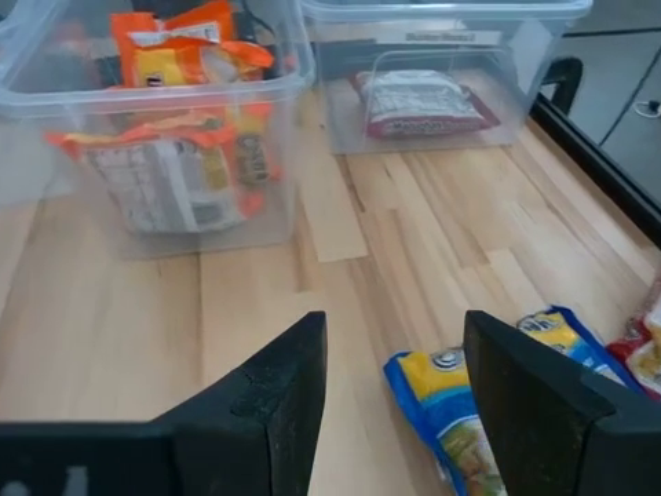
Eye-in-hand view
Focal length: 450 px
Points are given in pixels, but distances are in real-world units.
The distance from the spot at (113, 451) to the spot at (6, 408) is 314 mm.
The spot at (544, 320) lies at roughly 289 mm from the camera.
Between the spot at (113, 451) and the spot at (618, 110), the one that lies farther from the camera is the spot at (618, 110).
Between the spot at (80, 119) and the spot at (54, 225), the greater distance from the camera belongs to the spot at (54, 225).
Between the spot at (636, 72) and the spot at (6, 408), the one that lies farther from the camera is the spot at (636, 72).
